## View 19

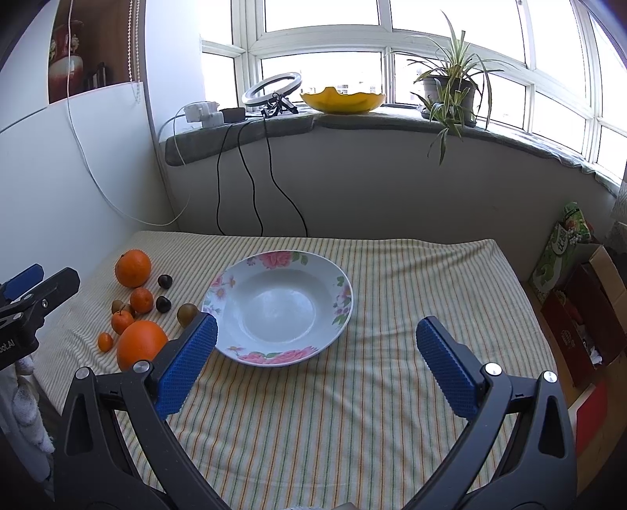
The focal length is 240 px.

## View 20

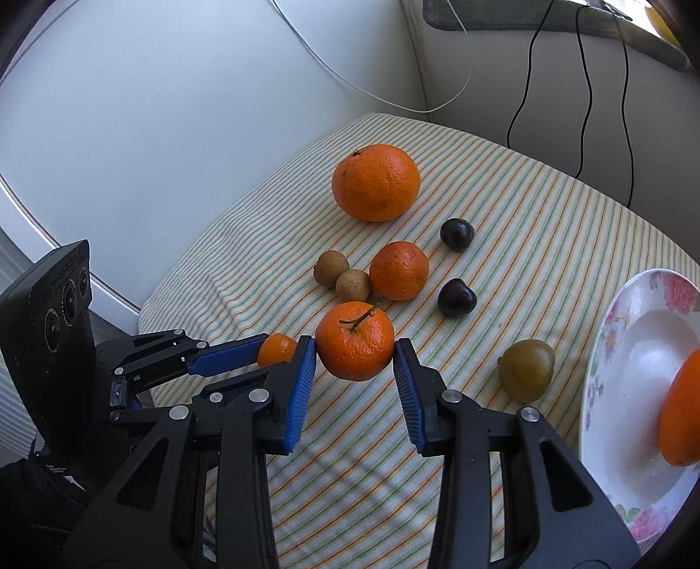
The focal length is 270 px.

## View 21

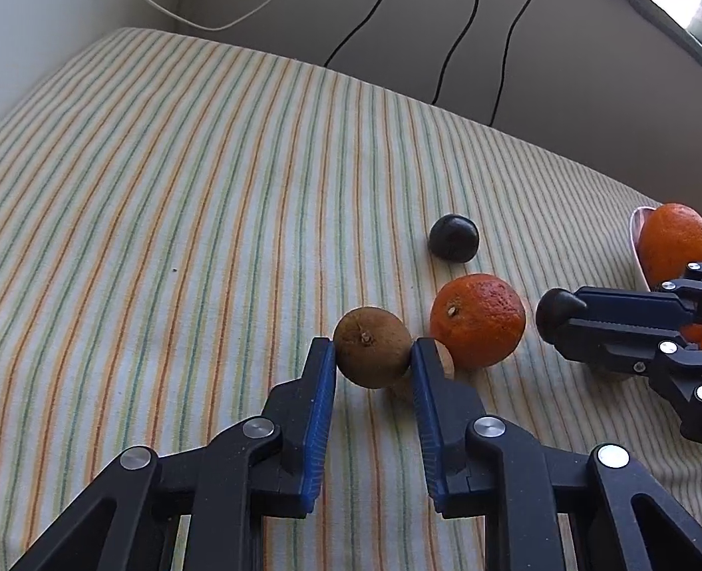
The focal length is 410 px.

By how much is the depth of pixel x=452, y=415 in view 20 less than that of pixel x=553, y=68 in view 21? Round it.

13 inches

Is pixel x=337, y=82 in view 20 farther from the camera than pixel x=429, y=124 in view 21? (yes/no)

yes

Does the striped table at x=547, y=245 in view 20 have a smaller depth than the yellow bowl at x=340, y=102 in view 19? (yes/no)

yes

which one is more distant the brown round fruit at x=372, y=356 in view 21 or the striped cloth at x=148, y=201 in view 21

the striped cloth

